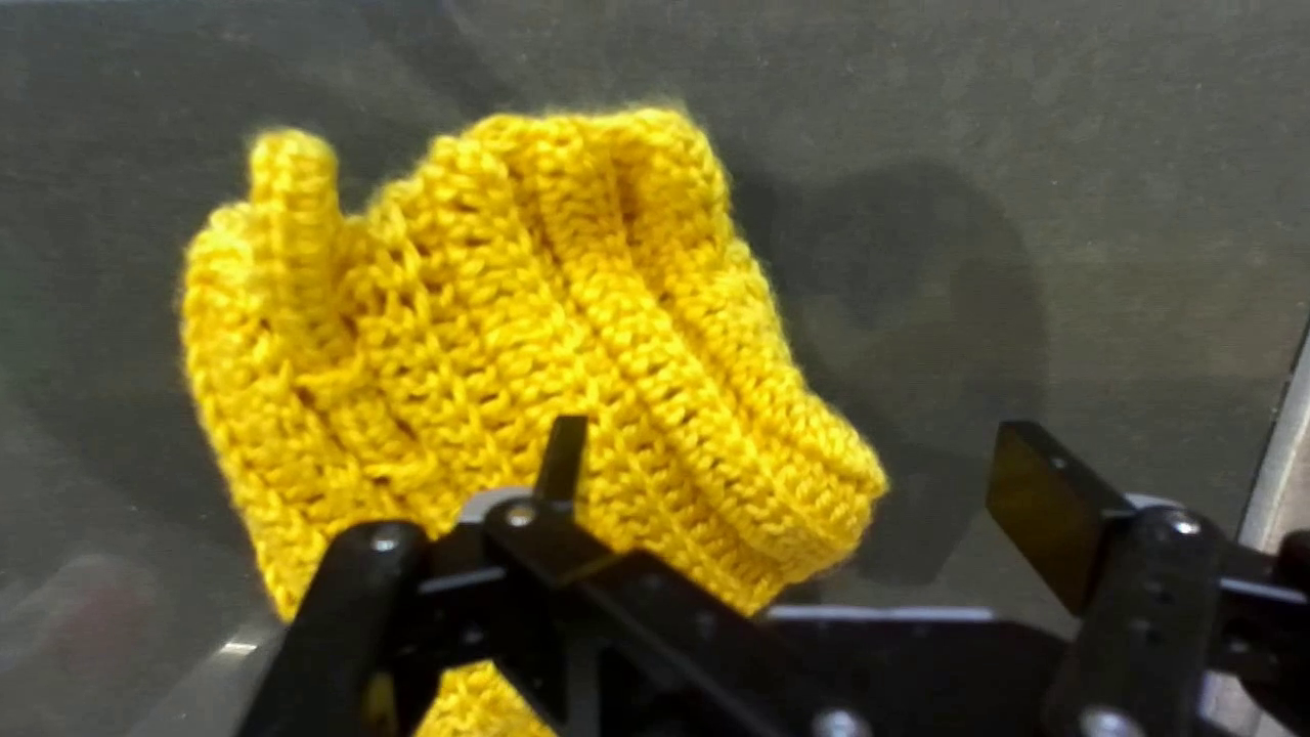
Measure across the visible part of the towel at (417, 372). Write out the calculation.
Actual size: about 14.4 cm
Endpoints: (190, 383), (790, 356)
Size in the image = sqrt((790 - 190)^2 + (383 - 356)^2) = 601 px
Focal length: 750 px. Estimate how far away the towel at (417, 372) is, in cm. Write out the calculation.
Distance from the camera = focal length * actual size / size in the image = 750 * 14.4 / 601 = 18.0 cm
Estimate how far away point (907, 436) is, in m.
0.225
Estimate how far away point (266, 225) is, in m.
0.141
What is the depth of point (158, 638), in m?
0.263
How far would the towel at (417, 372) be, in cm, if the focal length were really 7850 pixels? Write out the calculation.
Distance from the camera = focal length * actual size / size in the image = 7850 * 14.4 / 601 = 188.1 cm
